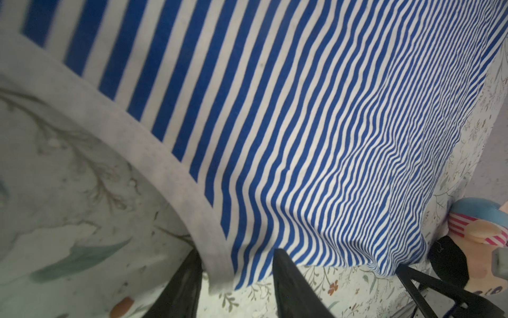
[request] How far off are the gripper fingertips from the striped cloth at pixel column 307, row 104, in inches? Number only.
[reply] 3.6
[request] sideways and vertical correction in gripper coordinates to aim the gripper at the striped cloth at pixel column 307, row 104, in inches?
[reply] right 1.6 / up 2.6
